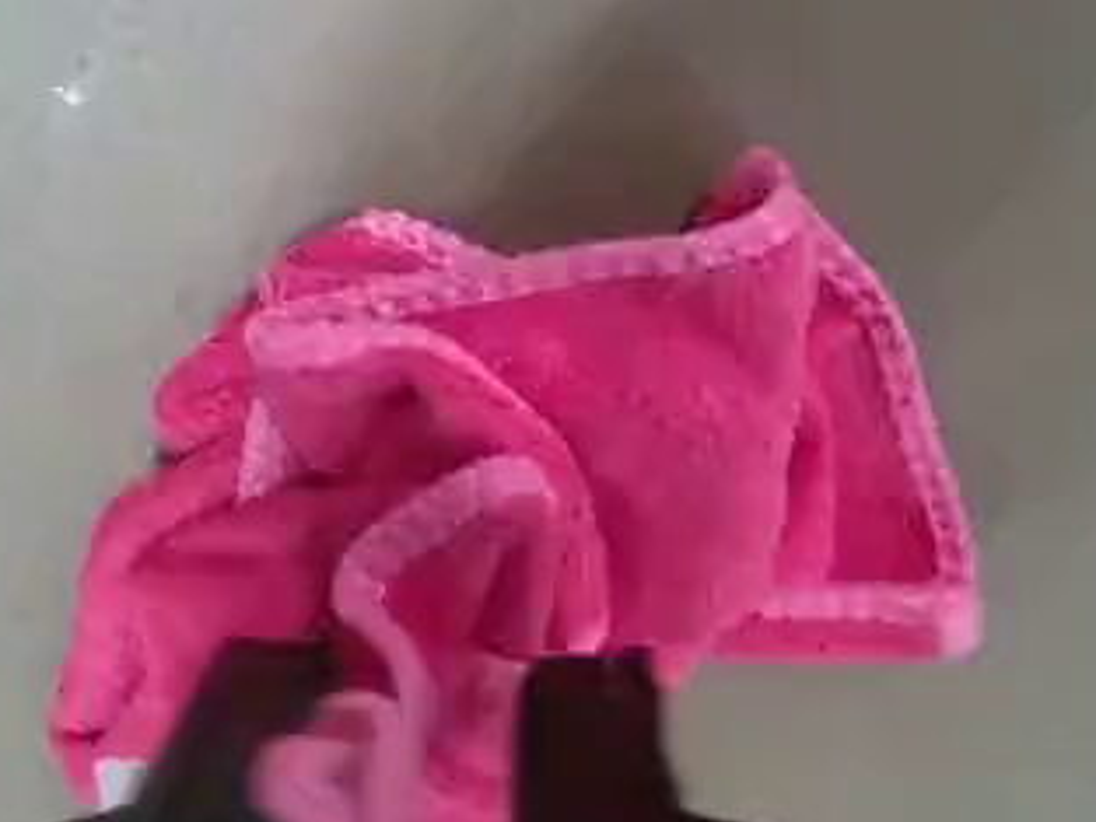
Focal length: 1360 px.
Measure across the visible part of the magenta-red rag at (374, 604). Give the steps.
Real size ≈ 15.0 cm
Endpoints: (77, 787), (883, 292)
Size in pixels = √((883 − 77)² + (787 − 292)²) = 946 px
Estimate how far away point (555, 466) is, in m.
0.169
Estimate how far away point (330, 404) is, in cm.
16.6
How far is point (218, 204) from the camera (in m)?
0.191
